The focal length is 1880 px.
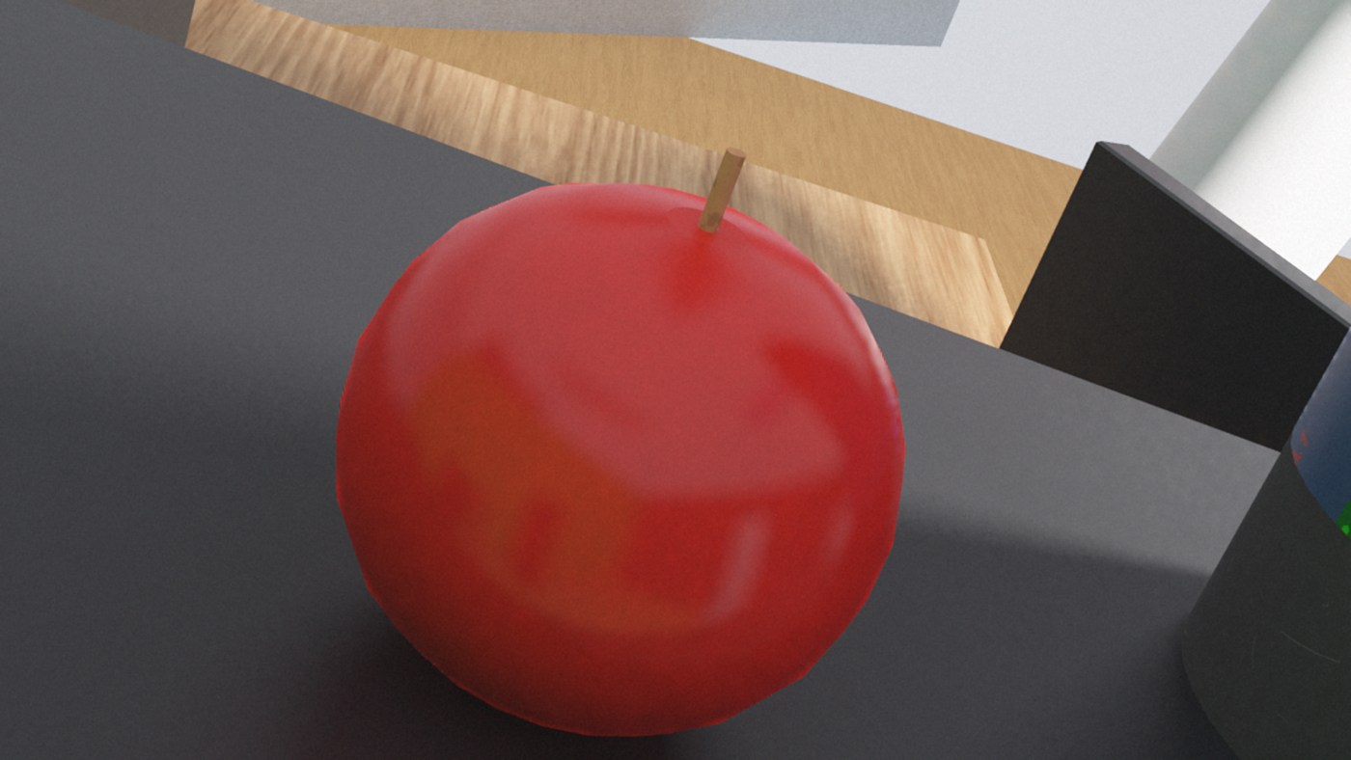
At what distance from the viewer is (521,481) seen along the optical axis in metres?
0.205

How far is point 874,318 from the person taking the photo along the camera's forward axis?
0.396 metres

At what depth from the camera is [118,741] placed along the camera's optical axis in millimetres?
213

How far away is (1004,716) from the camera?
0.279 metres

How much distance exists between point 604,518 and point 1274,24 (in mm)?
559

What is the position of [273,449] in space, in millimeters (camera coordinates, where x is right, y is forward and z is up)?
(-59, 276, -10)

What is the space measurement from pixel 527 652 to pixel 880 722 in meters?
0.073

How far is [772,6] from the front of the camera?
4.946 m

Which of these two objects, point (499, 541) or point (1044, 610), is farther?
point (1044, 610)

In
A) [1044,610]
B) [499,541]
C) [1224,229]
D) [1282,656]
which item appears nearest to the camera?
[499,541]

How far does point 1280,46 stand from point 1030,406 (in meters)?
0.362

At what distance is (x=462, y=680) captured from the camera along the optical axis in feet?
0.738

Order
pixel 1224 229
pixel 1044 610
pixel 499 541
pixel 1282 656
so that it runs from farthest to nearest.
1. pixel 1224 229
2. pixel 1044 610
3. pixel 1282 656
4. pixel 499 541

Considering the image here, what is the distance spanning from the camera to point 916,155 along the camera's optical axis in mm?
4568

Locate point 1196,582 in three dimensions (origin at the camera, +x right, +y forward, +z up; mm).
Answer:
(94, 339, -36)

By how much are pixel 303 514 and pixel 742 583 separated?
8.1 cm

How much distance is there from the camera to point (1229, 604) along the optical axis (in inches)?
11.86

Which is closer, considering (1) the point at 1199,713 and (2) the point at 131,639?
(2) the point at 131,639

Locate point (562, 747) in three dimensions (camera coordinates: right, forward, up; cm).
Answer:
(-1.4, 23.8, -4.7)

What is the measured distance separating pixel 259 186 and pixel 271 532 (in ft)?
0.368

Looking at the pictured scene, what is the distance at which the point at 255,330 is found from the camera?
304 millimetres

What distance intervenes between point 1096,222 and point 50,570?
411mm
